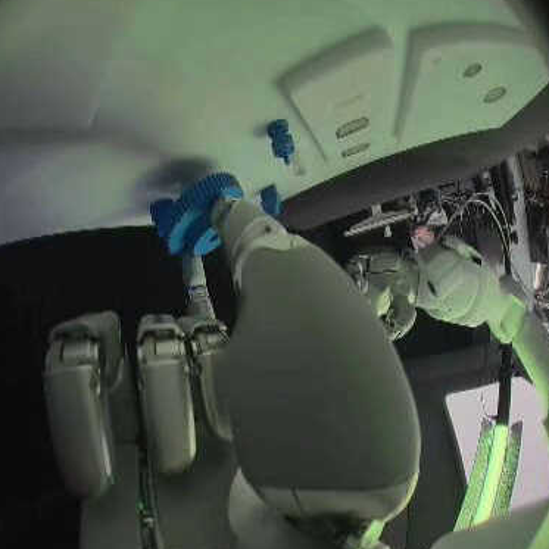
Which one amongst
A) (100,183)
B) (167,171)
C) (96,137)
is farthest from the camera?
(167,171)

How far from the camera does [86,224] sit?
11.1cm

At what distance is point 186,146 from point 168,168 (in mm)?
21

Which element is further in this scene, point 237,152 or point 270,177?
point 270,177

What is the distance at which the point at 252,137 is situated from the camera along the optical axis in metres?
0.113

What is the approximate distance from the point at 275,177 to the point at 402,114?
0.118 m

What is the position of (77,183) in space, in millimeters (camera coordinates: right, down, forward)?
(-104, -44, 70)

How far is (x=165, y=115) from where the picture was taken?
7.0cm

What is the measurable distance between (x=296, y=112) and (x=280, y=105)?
1.4 centimetres

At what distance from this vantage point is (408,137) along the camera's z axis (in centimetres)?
14.4

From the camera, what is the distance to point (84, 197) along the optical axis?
85 millimetres

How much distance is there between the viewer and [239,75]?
2.61 inches

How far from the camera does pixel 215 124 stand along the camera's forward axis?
0.090m

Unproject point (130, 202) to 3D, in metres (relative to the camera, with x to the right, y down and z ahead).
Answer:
(-0.105, -0.046, 0.120)

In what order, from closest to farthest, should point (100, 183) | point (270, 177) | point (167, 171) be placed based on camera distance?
point (100, 183)
point (167, 171)
point (270, 177)

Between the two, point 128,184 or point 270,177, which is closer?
point 128,184

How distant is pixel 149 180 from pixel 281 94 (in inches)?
3.58

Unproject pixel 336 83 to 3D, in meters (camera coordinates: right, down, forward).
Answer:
(0.031, -0.073, 0.078)

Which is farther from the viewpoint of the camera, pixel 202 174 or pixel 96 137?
pixel 202 174

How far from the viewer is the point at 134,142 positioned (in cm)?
7.4

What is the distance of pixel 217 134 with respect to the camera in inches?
3.88

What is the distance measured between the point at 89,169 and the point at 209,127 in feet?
0.219

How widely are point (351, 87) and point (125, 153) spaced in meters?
0.116
